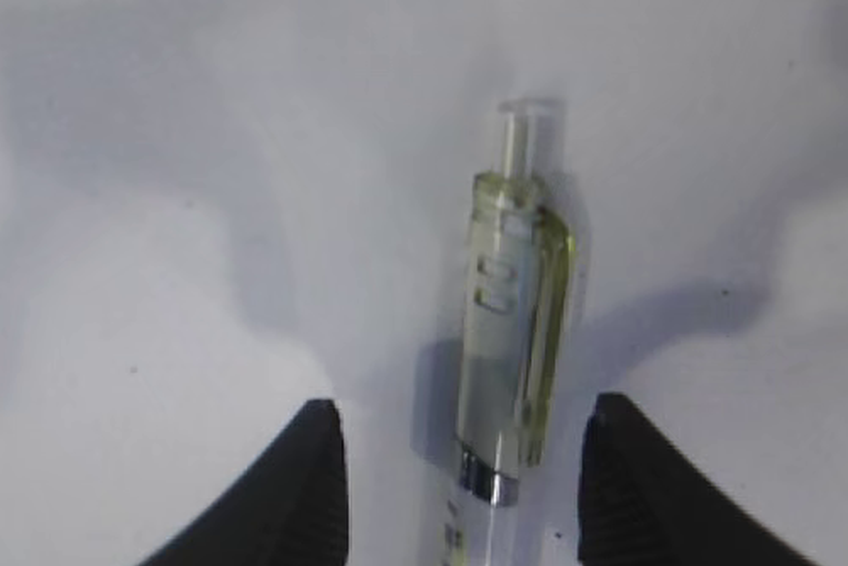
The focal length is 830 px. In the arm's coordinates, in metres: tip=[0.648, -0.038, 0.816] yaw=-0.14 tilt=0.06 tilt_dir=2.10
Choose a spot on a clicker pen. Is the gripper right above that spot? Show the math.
Clicker pen: at (501, 432)
Where the gripper would land: (460, 389)
Gap right in the picture ≈ 0.007 m
Gap up in the picture ≈ -0.007 m
Picture right, in the arm's axes = (cos(yaw), sin(yaw)) = (cos(-0.14), sin(-0.14)) = (0.990, -0.140)
Picture up, in the arm's axes = (-sin(yaw), cos(yaw)) = (0.140, 0.990)
Move = gap right * picture right + gap up * picture up = 0.007 * (0.990, -0.140) + (-0.007) * (0.140, 0.990) = (0.006, -0.008) m
Target = tip + move = (0.648, -0.038) + (0.006, -0.008) = (0.654, -0.046) m
Distance to move = sqrt(0.006^2 + (-0.008)^2) = 0.010 m
Lined up (within 0.02 m)? 0.010 < 0.02, so yes
